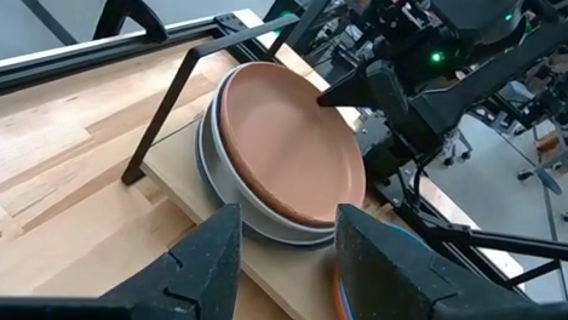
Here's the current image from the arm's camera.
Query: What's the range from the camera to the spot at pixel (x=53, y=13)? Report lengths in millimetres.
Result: 1729 mm
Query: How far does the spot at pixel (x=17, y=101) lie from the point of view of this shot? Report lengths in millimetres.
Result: 387 mm
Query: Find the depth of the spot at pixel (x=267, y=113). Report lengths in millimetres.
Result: 439 mm
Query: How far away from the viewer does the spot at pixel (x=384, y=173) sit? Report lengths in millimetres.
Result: 648 mm
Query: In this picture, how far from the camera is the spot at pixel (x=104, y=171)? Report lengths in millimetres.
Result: 399 mm
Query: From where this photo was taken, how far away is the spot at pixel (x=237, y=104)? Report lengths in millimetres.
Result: 402 mm
